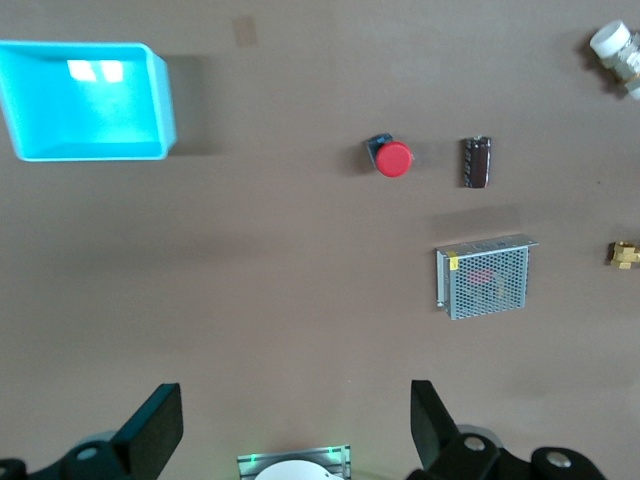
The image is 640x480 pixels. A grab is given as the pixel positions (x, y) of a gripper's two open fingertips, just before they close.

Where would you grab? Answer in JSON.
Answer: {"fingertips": [[372, 177], [402, 132]]}

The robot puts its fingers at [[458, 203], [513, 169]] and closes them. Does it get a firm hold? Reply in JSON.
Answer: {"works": false, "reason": "slips"}

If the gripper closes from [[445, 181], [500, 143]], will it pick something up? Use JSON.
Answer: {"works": true}

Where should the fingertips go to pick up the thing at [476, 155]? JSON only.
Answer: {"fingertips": [[464, 194], [484, 127]]}

